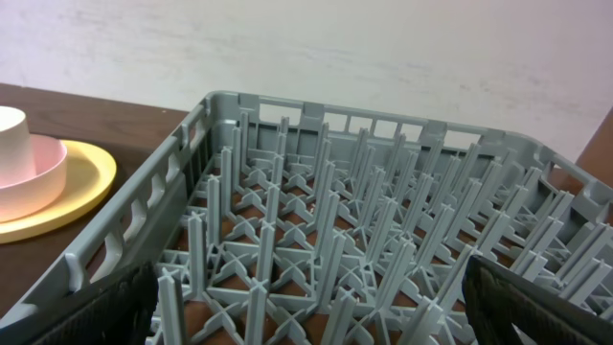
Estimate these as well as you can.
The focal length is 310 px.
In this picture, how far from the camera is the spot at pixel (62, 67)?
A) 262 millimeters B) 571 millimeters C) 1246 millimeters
B)
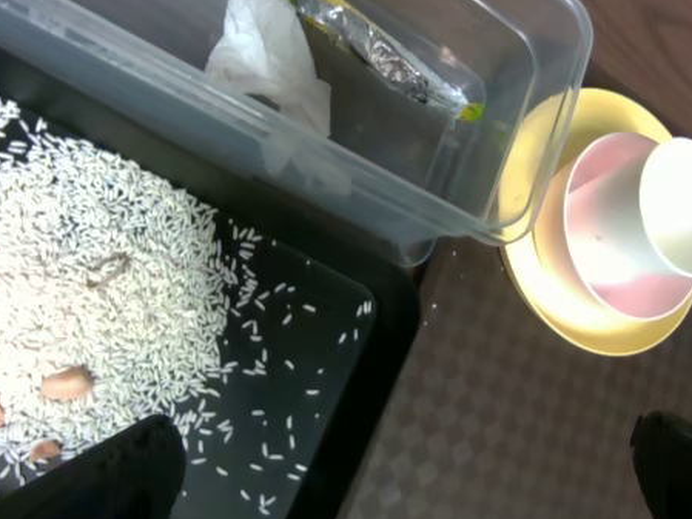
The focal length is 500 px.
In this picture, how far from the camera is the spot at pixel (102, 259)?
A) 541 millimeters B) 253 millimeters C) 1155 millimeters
B)
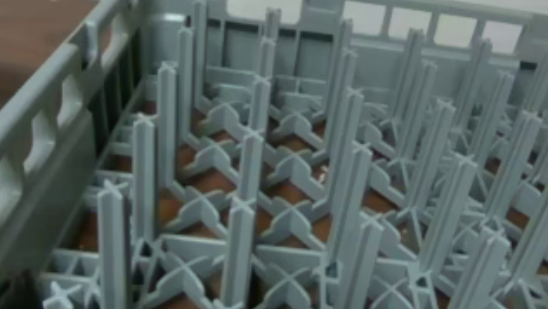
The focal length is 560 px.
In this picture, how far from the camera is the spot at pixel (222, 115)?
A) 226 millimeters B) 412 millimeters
B)
